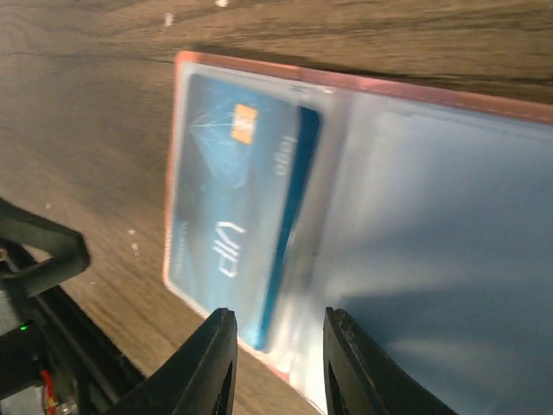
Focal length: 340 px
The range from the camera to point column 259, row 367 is 13.5 cm.
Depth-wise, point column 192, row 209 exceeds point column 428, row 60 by 4.9 cm.
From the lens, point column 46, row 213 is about 28.3 cm away.
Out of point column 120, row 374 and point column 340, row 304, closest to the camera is point column 340, row 304.
